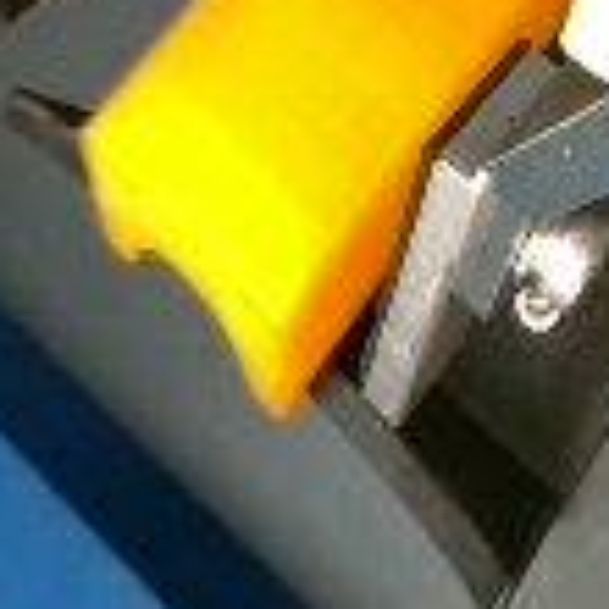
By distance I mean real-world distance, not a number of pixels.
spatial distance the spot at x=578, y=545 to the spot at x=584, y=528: 0.003 meters
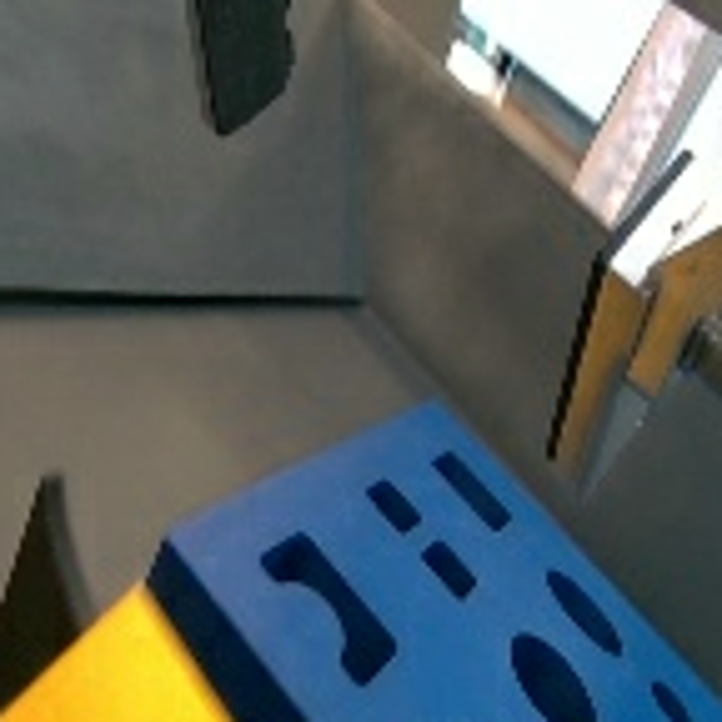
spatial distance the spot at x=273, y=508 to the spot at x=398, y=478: 0.085 meters
